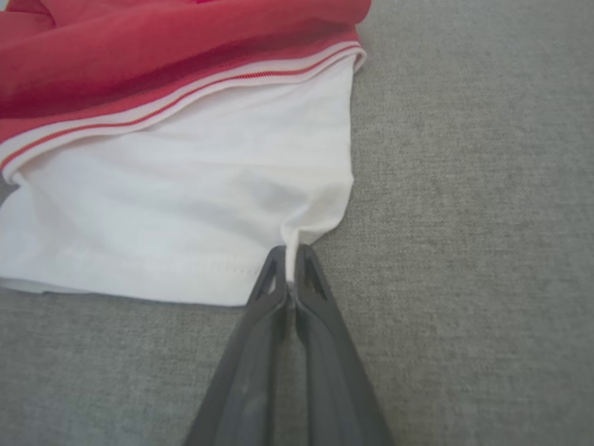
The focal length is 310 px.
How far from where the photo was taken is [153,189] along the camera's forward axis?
11.8cm

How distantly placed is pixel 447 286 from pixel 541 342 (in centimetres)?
2.7

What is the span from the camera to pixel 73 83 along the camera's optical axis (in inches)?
5.37

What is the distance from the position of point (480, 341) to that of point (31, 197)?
0.166 m

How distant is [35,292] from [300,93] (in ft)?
0.430

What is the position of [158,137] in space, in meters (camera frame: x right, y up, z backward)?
(-0.060, 0.036, -0.134)

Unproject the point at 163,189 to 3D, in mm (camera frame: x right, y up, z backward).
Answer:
(-51, 12, -117)

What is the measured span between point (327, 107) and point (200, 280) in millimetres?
86

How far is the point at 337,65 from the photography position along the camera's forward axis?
5.62 inches

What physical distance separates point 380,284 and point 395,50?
0.124 metres

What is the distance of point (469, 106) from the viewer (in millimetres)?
125

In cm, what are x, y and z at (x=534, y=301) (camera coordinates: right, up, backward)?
(6.7, -2.2, -8.2)

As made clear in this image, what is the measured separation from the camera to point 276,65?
0.144 m

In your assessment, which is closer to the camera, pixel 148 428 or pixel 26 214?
pixel 148 428

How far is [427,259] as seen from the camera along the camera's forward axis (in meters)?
0.093

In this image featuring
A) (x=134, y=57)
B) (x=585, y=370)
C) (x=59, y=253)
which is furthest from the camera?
(x=134, y=57)

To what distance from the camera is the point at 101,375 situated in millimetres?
89

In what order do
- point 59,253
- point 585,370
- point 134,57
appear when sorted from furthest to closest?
1. point 134,57
2. point 59,253
3. point 585,370

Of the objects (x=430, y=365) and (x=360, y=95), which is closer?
(x=430, y=365)

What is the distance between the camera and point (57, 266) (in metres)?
0.110

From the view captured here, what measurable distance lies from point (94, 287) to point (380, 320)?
9.8 centimetres

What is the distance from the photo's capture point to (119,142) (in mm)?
134

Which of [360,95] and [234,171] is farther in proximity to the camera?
[360,95]
